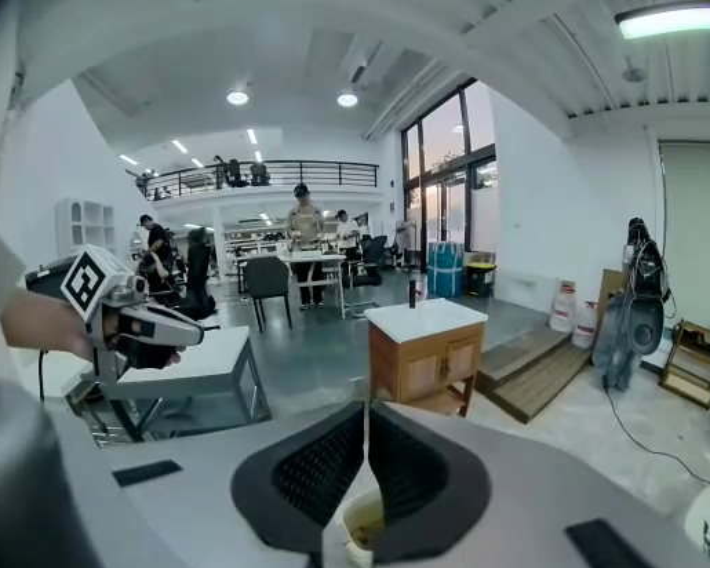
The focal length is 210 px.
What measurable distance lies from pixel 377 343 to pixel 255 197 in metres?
6.37

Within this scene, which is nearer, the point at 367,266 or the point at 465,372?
the point at 465,372

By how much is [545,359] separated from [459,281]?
1854 millimetres

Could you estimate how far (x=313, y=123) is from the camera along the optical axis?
19.203 feet

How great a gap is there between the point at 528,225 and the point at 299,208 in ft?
10.81

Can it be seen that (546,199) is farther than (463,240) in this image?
No

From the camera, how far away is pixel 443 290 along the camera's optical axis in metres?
3.23

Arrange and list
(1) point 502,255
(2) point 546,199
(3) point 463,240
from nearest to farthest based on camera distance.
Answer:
(2) point 546,199 → (1) point 502,255 → (3) point 463,240

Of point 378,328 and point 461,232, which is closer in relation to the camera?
point 378,328

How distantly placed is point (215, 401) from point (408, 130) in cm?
742.0

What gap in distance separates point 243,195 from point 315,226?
4.52 meters

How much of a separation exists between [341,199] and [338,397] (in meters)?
6.38

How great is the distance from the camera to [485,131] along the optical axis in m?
3.20

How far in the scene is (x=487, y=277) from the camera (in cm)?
297.8

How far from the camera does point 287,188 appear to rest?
19.781ft

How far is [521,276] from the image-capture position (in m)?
2.59

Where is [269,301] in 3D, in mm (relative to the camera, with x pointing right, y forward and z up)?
(-1421, 3359, -270)

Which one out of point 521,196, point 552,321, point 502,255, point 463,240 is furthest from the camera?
point 463,240

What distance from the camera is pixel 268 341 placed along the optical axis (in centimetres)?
193.1

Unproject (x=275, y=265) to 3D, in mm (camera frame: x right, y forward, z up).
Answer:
(-761, 1950, 184)

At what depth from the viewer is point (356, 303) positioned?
9.731 ft

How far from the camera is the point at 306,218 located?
105.90 inches

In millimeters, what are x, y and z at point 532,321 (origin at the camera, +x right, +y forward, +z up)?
(2229, 2083, -435)
